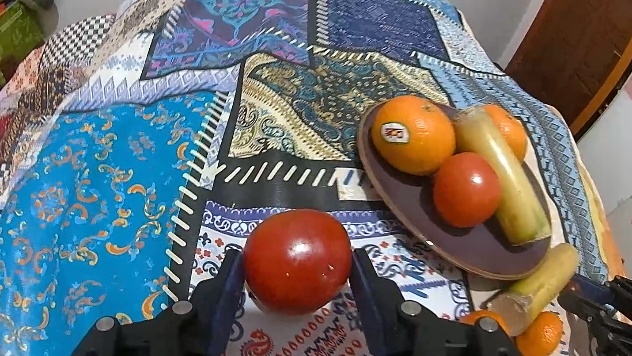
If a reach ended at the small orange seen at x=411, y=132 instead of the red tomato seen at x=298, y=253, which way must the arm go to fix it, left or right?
Left
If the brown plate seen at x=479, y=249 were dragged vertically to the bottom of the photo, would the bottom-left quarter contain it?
No
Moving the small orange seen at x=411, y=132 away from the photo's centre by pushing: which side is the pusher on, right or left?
Left
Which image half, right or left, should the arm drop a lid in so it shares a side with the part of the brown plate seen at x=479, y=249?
Right
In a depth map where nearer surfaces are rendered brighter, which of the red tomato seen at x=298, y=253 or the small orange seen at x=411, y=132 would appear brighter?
The red tomato
